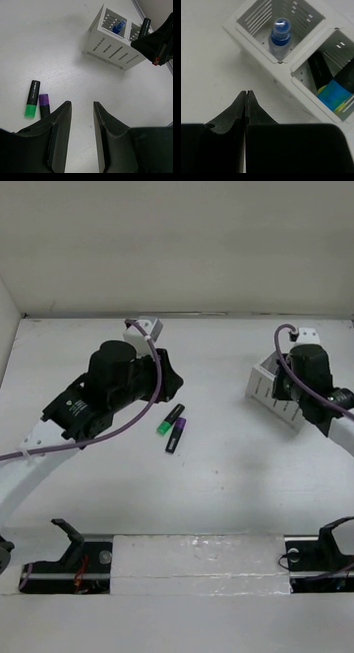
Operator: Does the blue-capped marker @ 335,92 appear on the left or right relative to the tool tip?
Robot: For the blue-capped marker @ 335,92, it's right.
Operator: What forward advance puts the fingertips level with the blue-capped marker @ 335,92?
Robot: About 2.0 cm along the axis.
